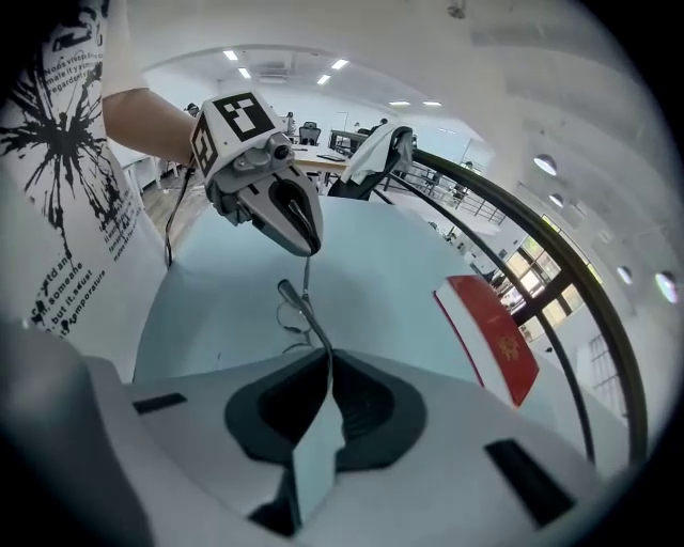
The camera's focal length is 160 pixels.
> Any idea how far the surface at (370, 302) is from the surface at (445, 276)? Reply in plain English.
Roughly 26.2 centimeters in a straight line.
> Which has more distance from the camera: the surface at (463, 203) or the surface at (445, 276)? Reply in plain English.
It would be the surface at (463, 203).
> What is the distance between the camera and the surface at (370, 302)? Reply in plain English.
It's about 28.3 centimeters away.
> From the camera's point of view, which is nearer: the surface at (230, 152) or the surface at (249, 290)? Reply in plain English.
The surface at (230, 152), it seems.
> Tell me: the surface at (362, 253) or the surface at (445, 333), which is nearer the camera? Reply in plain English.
The surface at (445, 333) is closest.
